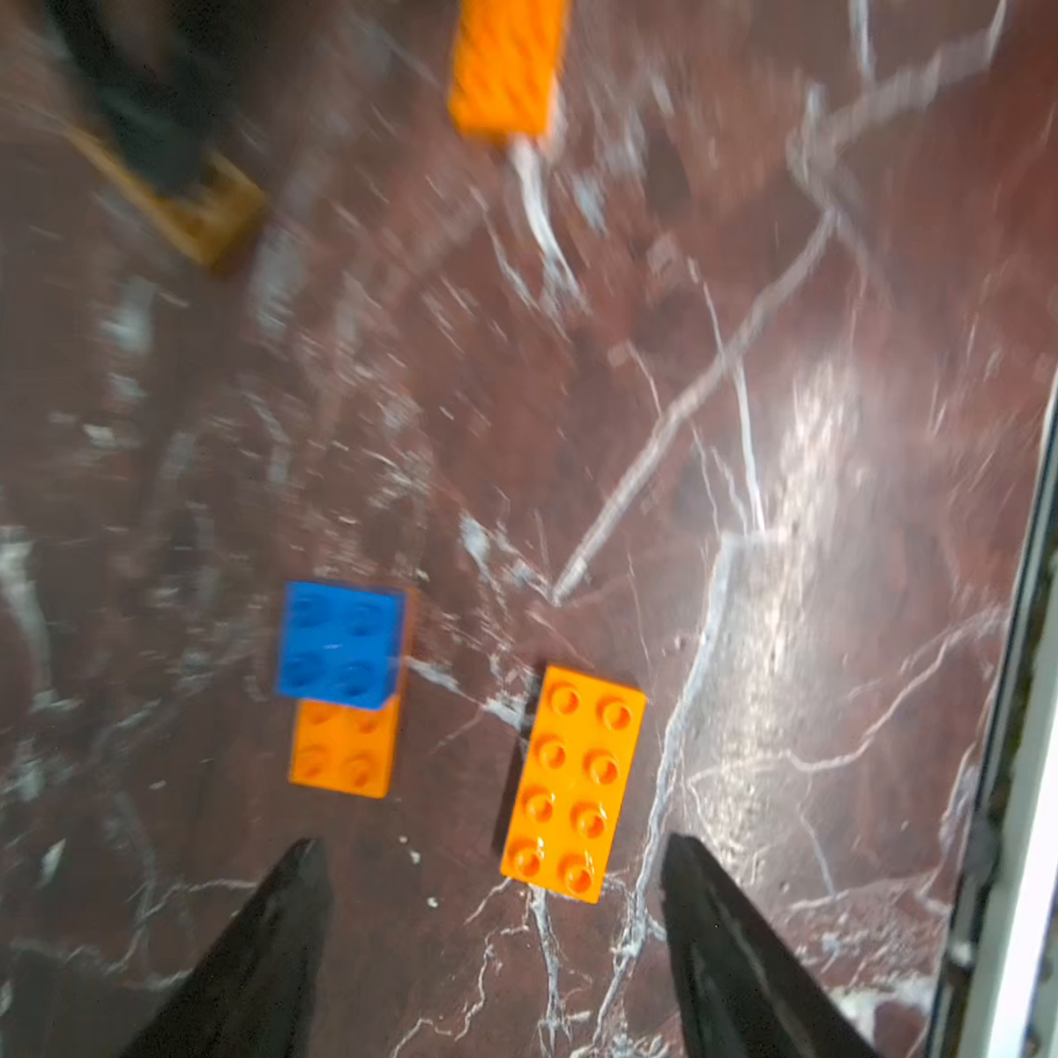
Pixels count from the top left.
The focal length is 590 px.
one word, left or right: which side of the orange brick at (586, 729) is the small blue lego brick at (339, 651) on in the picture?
Left.

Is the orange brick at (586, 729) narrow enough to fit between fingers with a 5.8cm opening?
Yes.

